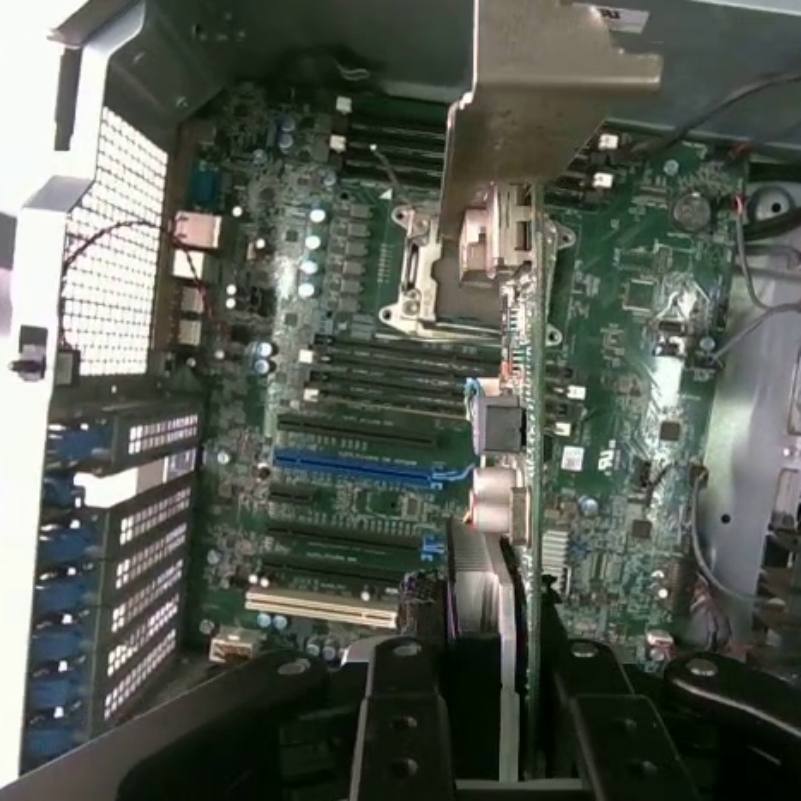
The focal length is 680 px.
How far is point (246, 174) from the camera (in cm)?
37.7
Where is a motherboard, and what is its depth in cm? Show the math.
Pixel: (350, 350)
Endpoints: (187, 366), (707, 421)
Size in pixels = sqrt((707 - 187)^2 + (421 - 366)^2) = 523 px
Physical size: about 29.6 cm
Distance from the camera = focal length * physical size / size in pixels = 680 * 29.6 / 523 = 38.5 cm
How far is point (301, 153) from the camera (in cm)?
37.6
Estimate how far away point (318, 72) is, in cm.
35.6
